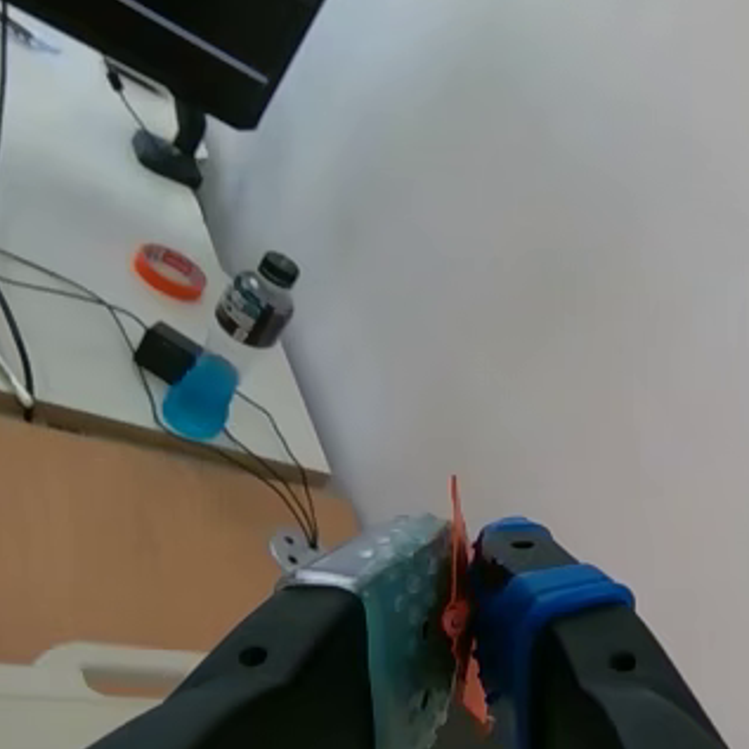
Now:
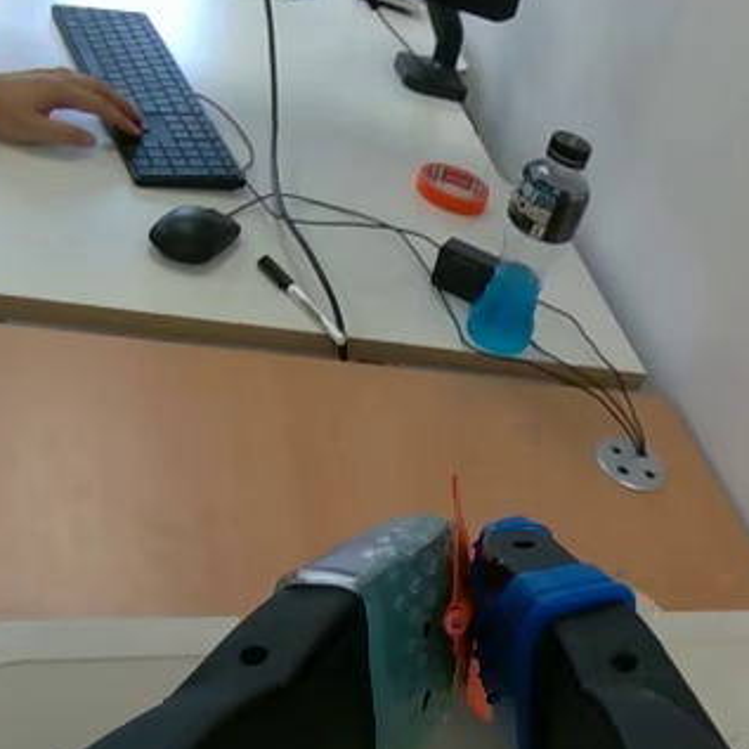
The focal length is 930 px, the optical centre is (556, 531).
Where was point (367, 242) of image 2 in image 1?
[71, 310]
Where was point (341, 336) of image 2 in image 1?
[29, 398]
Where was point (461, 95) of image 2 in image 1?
[196, 183]
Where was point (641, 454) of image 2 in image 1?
[314, 547]
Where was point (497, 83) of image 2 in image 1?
[233, 182]
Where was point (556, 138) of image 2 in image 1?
[268, 257]
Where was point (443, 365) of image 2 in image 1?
[132, 439]
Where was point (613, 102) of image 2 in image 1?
[335, 227]
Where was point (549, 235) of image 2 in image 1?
[251, 339]
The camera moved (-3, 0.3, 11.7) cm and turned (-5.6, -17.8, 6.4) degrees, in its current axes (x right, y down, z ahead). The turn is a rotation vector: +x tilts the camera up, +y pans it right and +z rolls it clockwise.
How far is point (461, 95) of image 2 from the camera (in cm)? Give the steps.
Match in image 1: (196, 183)
Lens distortion: small
Without the rotation = (196, 183) rotated by (5.6, 17.8, -6.4) degrees = (454, 131)
Disparity in y = 131 - 95 = 36 px
Pixels from centre = 131 - 531 = -400 px
Depth = (focal length * move down - pixels from centre * move ahead) / disparity = (930 * 0.3 - (-400) * 11.7) / 36 = (279 - (-4680)) / 36 = 4959 / 36 = 137.8 cm
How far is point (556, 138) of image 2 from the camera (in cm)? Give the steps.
Match in image 1: (268, 257)
Lens distortion: small
Without the rotation = (268, 257) rotated by (5.6, 17.8, -6.4) degrees = (528, 189)
Disparity in y = 189 - 138 = 51 px
Pixels from centre = 189 - 531 = -342 px
Depth = (focal length * move down - pixels from centre * move ahead) / disparity = (930 * 0.3 - (-342) * 11.7) / 51 = (279 - (-4001.4)) / 51 = 4280.4 / 51 = 83.9 cm
